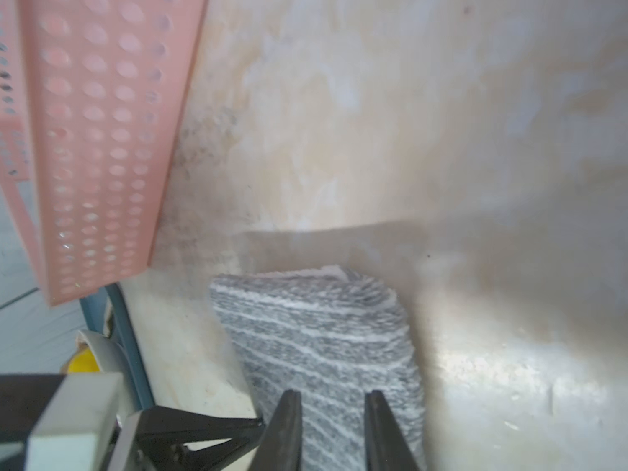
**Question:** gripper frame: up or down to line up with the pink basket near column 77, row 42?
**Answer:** It's up.

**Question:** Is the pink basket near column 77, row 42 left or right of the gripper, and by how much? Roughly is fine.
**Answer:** 13 centimetres to the left or so.

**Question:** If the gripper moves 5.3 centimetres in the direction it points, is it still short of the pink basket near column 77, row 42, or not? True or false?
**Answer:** True.

